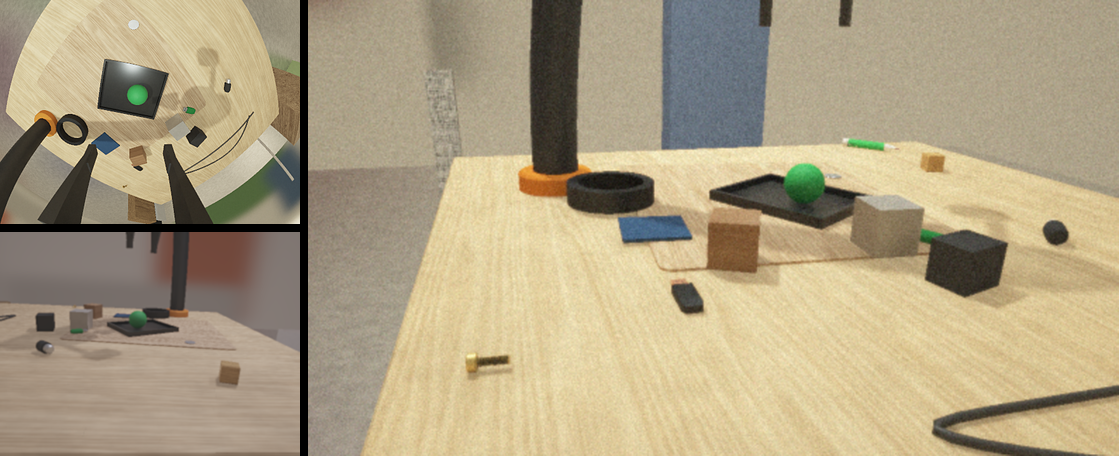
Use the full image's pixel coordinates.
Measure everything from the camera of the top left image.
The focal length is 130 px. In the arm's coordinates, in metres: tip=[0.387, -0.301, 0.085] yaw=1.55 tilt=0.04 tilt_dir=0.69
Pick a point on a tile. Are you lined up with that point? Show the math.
Tile: at (105, 143)
Where the gripper would land: (131, 100)
Error right in the picture ~ -0.086 m
Error up in the picture ~ -0.157 m
Picture right, in the arm's axes = (cos(yaw), sin(yaw)) = (cos(1.55), sin(1.55)) = (0.021, 1.000)
Picture up, in the arm's axes = (-sin(yaw), cos(yaw)) = (-1.000, 0.021)
Move = error right * picture right + error up * picture up = -0.086 * (0.021, 1.000) + (-0.157) * (-1.000, 0.021) = (0.155, -0.089) m
Target = tip + move = (0.387, -0.301) + (0.155, -0.089) = (0.542, -0.390) m
Length of the move = sqrt(0.155**2 + (-0.089)**2) = 0.179 m
Lined up (within 0.02 m)? 0.179 >= 0.02, so no
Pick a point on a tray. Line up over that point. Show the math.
Tray: at (121, 83)
Where the gripper would land: (131, 100)
Error right in the picture ~ -0.025 m
Error up in the picture ~ 0.030 m
Picture right, in the arm's axes = (cos(yaw), sin(yaw)) = (cos(1.55), sin(1.55)) = (0.021, 1.000)
Picture up, in the arm's axes = (-sin(yaw), cos(yaw)) = (-1.000, 0.021)
Move = error right * picture right + error up * picture up = -0.025 * (0.021, 1.000) + 0.030 * (-1.000, 0.021) = (-0.031, -0.024) m
Target = tip + move = (0.387, -0.301) + (-0.031, -0.024) = (0.356, -0.325) m
Length of the move = sqrt((-0.031)**2 + (-0.024)**2) = 0.039 m
Lined up before moving (within 0.02 m)? 0.039 >= 0.02, so no
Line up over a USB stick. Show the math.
USB stick: at (189, 110)
Where the gripper would land: (131, 100)
Error right in the picture ~ 0.158 m
Error up in the picture ~ -0.042 m
Picture right, in the arm's axes = (cos(yaw), sin(yaw)) = (cos(1.55), sin(1.55)) = (0.021, 1.000)
Picture up, in the arm's axes = (-sin(yaw), cos(yaw)) = (-1.000, 0.021)
Move = error right * picture right + error up * picture up = 0.158 * (0.021, 1.000) + (-0.042) * (-1.000, 0.021) = (0.045, 0.157) m
Target = tip + move = (0.387, -0.301) + (0.045, 0.157) = (0.432, -0.144) m
Length of the move = sqrt(0.045**2 + 0.157**2) = 0.163 m
Lined up before moving (within 0.02 m)? 0.163 >= 0.02, so no
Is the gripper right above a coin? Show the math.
Coin: at (133, 24)
Where the gripper would land: (131, 100)
Error right in the picture ~ 0.007 m
Error up in the picture ~ 0.171 m
Picture right, in the arm's axes = (cos(yaw), sin(yaw)) = (cos(1.55), sin(1.55)) = (0.021, 1.000)
Picture up, in the arm's axes = (-sin(yaw), cos(yaw)) = (-1.000, 0.021)
Move = error right * picture right + error up * picture up = 0.007 * (0.021, 1.000) + 0.171 * (-1.000, 0.021) = (-0.171, 0.011) m
Target = tip + move = (0.387, -0.301) + (-0.171, 0.011) = (0.216, -0.290) m
Length of the move = sqrt((-0.171)**2 + 0.011**2) = 0.171 m
Lined up (within 0.02 m)? 0.171 >= 0.02, so no
